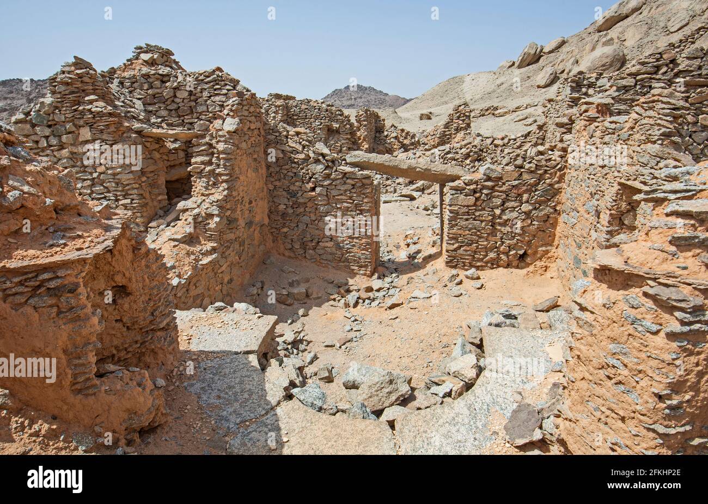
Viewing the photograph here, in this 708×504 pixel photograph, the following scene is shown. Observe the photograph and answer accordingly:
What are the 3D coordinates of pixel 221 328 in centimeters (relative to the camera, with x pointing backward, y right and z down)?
(-573, -193, 112)

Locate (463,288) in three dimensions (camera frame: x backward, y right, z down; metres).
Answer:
(-8.30, 2.32, 0.78)

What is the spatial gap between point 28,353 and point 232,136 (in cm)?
545

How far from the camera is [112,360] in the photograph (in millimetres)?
4121

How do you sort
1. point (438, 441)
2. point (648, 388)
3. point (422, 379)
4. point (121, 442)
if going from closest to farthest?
1. point (648, 388)
2. point (121, 442)
3. point (438, 441)
4. point (422, 379)

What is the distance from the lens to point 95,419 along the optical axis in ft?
10.7

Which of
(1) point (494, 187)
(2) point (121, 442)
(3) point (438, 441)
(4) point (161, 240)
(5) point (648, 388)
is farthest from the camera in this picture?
(1) point (494, 187)

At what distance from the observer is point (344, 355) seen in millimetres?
6496

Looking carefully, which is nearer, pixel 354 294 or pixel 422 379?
pixel 422 379

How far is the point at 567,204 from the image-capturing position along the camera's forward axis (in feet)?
25.4

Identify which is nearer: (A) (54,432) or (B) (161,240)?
(A) (54,432)

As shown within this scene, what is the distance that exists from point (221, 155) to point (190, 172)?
4.08 ft

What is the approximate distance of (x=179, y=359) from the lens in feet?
16.0

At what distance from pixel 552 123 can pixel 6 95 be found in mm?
21369

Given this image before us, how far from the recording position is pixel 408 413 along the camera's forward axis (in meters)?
4.52

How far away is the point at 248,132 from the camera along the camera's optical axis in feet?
26.3

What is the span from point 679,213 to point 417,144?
17.0 meters

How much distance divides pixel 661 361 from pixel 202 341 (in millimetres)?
4995

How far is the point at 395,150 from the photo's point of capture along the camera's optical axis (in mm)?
19844

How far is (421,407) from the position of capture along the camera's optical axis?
4.76 m

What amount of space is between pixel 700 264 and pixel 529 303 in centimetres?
494

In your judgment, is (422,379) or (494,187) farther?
(494,187)

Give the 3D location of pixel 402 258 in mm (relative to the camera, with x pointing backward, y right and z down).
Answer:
(-10203, 1269, 163)
